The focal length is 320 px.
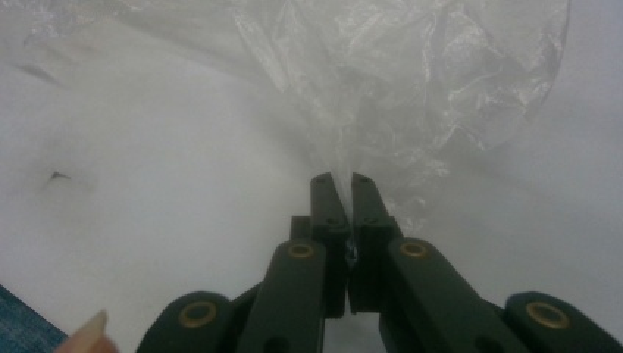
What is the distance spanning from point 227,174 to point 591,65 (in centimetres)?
16.7

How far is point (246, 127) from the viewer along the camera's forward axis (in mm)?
146

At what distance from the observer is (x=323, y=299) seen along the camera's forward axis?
61 mm

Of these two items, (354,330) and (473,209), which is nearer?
(354,330)

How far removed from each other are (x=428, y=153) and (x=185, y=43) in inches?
5.29

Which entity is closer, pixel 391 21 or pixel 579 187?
pixel 579 187

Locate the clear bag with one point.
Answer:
(412, 81)

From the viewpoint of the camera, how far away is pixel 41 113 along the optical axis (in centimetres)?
16.2

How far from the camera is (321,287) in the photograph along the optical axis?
0.193 feet

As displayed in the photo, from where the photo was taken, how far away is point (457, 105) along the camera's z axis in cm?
12.4

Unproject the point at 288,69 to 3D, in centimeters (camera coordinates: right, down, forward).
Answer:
(-1.0, -4.9, 14.7)

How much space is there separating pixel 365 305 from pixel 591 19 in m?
0.171

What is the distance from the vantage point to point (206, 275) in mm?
127

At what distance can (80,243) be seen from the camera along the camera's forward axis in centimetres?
13.7

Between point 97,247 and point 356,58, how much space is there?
13.9cm

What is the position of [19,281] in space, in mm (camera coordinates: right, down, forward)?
(-122, 44, 133)

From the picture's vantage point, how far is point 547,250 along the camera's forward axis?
11.8cm

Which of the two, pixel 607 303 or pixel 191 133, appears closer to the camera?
pixel 607 303
